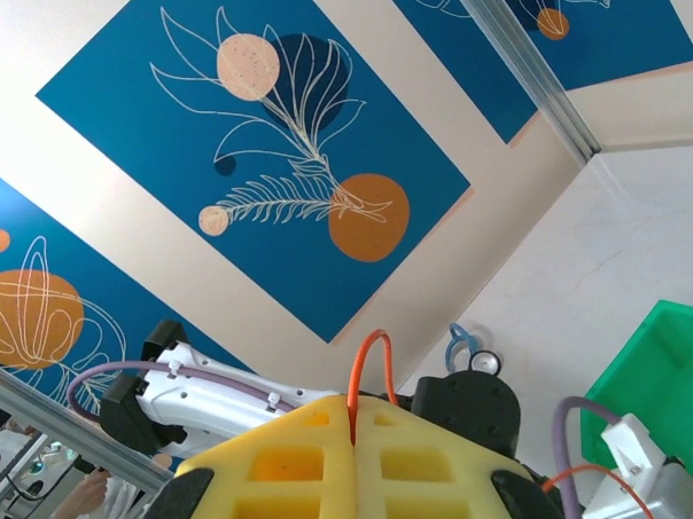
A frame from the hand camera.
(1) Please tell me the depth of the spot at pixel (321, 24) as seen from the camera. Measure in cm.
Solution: 74.5 cm
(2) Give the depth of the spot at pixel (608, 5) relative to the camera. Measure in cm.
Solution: 65.7 cm
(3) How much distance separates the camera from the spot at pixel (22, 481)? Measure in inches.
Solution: 33.5 in
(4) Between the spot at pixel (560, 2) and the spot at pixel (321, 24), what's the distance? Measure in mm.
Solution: 386 mm
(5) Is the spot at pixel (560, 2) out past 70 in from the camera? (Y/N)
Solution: N
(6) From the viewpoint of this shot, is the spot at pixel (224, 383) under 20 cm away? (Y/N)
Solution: N
